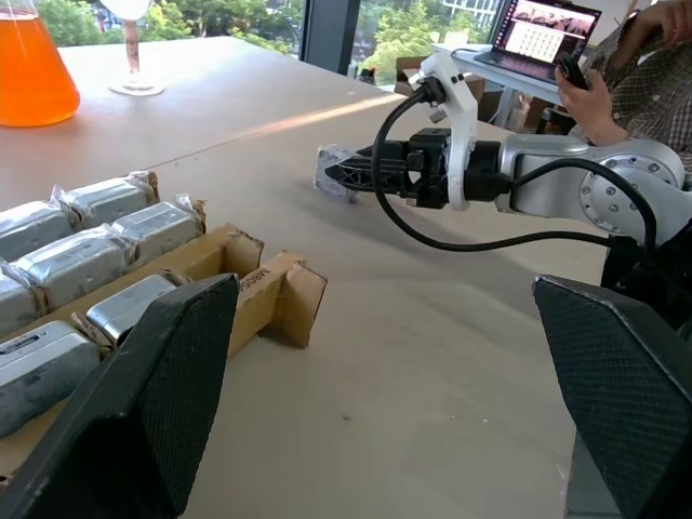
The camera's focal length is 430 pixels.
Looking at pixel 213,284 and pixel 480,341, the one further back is pixel 480,341.
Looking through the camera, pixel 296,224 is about 33.2 cm away.
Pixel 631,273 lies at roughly 28.3 cm from the camera.
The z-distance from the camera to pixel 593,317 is 7.7 cm.
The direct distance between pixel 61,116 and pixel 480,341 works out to 42.0 cm.
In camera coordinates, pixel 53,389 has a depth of 15.3 cm.
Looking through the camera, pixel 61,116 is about 39.5 cm away.
